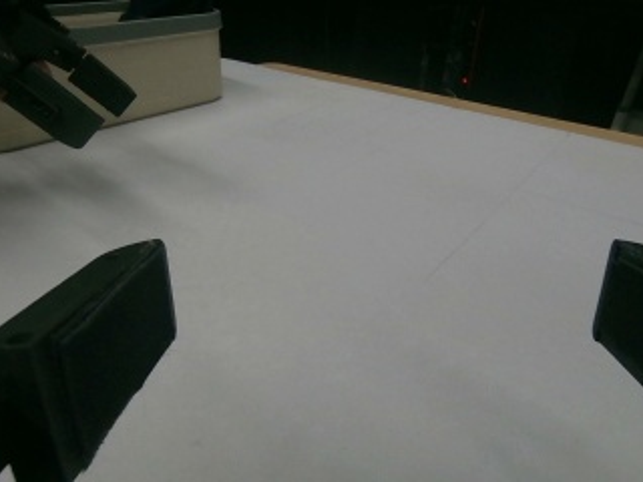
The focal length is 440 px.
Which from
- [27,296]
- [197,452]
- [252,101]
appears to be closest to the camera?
[197,452]

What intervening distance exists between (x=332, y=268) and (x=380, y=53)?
1.52m

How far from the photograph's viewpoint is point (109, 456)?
15.3 centimetres

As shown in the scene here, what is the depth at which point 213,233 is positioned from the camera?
270 millimetres

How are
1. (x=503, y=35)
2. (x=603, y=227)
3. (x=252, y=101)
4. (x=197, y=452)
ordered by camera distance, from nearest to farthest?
(x=197, y=452), (x=603, y=227), (x=252, y=101), (x=503, y=35)

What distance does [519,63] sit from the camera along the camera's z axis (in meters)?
1.63

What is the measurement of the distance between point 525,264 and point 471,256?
0.098ft

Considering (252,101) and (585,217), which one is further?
(252,101)

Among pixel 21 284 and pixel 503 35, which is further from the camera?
pixel 503 35

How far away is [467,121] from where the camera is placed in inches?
17.21

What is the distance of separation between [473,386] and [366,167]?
21.0 centimetres

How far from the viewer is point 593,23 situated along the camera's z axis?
4.365 feet

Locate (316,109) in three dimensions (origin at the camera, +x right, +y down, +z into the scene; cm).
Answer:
(-0.5, -14.1, 46.9)

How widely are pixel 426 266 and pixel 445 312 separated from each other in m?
0.04

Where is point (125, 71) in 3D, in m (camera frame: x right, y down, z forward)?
(-0.181, -0.158, 0.414)

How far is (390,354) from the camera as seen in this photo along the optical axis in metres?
0.19

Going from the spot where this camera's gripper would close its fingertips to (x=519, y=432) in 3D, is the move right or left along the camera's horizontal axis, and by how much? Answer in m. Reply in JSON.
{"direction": "right", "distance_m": 0.057}

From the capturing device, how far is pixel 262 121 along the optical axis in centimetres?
44.1

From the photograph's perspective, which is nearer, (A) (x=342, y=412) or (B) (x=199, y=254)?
(A) (x=342, y=412)

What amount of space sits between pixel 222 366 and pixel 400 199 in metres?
0.17

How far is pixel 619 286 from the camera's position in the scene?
0.266 ft

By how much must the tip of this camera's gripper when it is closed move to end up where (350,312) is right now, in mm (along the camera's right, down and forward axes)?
(-1, 28, 98)

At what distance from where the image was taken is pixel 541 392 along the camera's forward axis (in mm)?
168

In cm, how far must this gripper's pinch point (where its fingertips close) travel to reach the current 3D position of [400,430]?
7.8

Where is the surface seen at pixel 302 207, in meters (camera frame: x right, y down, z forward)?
(-0.012, -0.022, 0.294)

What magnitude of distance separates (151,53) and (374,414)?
0.40 meters

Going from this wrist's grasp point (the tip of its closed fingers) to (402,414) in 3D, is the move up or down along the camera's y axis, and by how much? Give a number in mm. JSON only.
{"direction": "down", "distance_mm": 59}
